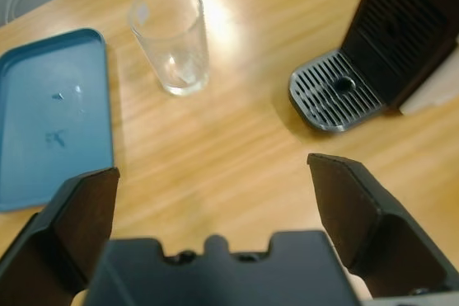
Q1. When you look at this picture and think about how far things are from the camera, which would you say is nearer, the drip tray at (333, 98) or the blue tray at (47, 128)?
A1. drip tray

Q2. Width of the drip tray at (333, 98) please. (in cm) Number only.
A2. 7.3

